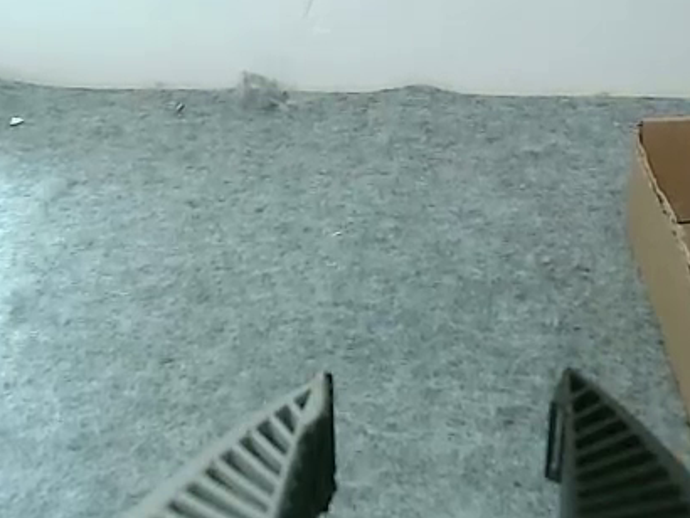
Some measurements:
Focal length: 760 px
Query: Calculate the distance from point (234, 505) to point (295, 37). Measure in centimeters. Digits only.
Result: 53.6
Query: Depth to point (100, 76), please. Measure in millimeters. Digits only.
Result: 657
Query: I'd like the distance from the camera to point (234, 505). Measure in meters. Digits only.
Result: 0.096
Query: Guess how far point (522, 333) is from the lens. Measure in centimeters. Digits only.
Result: 36.6
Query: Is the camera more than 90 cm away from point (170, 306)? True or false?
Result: False.
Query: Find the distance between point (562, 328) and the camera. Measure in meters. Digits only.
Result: 0.366
